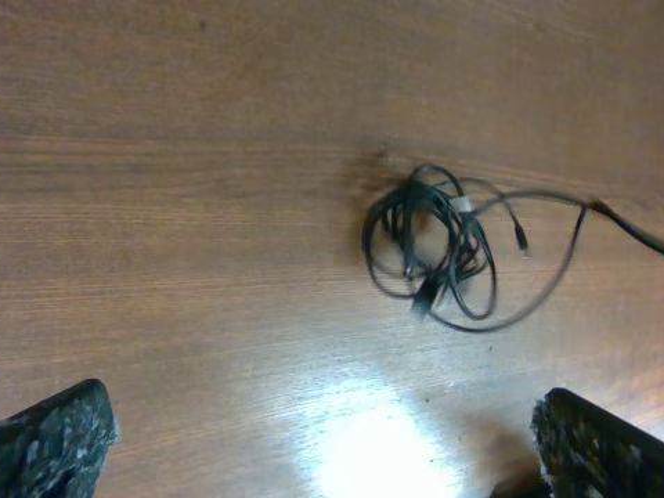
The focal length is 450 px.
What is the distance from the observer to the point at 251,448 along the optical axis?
33.7 cm

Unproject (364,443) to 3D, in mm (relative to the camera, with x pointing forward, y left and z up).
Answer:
(387, -28, -168)

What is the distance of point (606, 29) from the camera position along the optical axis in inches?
19.02

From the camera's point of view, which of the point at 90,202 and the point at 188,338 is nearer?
the point at 90,202

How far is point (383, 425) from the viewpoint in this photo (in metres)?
0.395

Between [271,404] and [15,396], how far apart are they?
0.538 ft

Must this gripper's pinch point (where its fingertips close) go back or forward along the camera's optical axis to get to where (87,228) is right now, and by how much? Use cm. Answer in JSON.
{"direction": "forward", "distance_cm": 17.7}

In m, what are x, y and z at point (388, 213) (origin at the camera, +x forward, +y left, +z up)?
(0.373, -0.046, 0.029)

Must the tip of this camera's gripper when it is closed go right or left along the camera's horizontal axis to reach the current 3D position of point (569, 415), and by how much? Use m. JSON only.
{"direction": "right", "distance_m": 0.046}

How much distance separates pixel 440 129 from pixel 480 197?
0.255 feet

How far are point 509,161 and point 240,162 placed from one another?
0.267 metres

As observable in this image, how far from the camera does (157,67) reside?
11.03 inches

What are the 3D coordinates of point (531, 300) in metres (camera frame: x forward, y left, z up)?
(0.471, -0.211, -0.055)

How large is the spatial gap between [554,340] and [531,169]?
0.194 m

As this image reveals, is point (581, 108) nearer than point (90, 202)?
No

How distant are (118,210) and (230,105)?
0.101 m

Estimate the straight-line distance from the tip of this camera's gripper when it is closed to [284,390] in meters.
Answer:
0.264

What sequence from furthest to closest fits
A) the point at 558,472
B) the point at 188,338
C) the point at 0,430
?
the point at 188,338
the point at 558,472
the point at 0,430

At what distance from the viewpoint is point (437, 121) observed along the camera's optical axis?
388 millimetres

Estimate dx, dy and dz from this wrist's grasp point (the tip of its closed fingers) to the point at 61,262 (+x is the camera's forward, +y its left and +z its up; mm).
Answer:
(172, 161, 26)

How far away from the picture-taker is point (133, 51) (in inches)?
10.75

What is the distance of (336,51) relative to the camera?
337 millimetres

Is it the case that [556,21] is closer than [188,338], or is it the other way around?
[188,338]

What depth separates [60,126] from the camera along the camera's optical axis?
26.0 centimetres

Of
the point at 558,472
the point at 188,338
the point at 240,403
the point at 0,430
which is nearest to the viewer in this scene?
the point at 0,430

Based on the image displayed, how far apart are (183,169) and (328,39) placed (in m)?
0.145

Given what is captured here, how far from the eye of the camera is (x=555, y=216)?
1.557 ft
